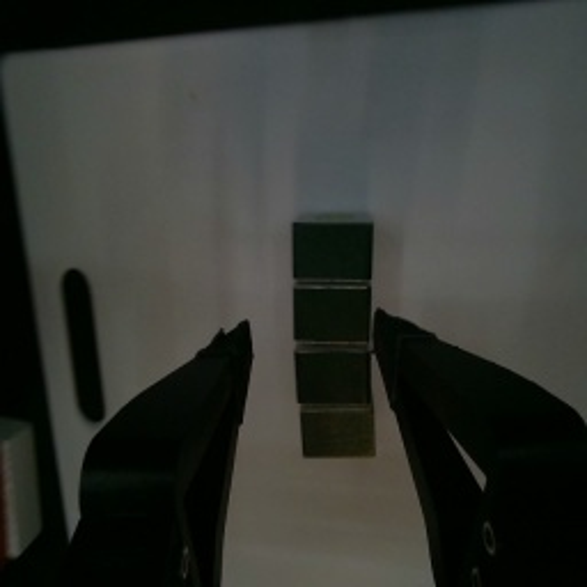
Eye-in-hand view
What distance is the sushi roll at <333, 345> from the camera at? 169 mm.
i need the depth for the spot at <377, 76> 175 mm.
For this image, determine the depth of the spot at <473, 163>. 176 mm.
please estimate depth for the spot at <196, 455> 82 mm.
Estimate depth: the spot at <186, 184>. 196 mm.
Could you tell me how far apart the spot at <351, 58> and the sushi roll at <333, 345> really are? 105 mm.
